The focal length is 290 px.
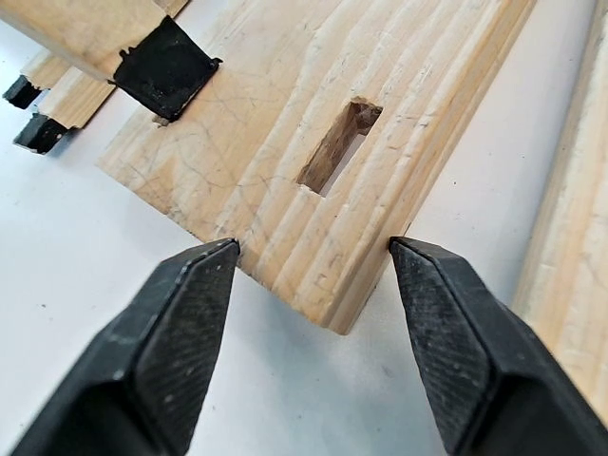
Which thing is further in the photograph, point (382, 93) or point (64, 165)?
point (64, 165)

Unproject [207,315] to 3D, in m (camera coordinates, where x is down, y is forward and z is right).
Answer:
(0.020, 0.075, -0.027)

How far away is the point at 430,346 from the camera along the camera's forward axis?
0.070 meters

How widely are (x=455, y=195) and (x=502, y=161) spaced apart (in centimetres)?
2.3

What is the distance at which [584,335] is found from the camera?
7.5 cm

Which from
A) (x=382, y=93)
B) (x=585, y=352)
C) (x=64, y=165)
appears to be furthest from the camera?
(x=64, y=165)

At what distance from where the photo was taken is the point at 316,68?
0.121 m

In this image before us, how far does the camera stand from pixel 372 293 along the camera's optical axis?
0.113m

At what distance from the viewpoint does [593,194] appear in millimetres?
90

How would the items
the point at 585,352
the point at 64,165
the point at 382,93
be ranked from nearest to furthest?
the point at 585,352 → the point at 382,93 → the point at 64,165

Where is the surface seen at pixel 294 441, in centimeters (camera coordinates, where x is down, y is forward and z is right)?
(7.0, 10.0, -0.5)

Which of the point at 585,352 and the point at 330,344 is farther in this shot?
the point at 330,344

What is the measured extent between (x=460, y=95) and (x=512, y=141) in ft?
0.125

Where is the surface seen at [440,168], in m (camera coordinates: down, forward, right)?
(-0.030, 0.121, 0.055)

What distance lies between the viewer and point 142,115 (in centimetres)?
14.9

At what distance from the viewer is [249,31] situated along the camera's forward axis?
0.146 m

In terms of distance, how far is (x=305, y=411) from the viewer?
0.103 m

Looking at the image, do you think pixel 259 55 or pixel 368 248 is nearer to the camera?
pixel 368 248

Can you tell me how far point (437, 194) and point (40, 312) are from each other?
219 millimetres

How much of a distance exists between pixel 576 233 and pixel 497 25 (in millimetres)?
83

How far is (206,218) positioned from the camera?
11.3 cm

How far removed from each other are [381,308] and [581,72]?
0.128 meters

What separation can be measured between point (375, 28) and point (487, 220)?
0.090 meters
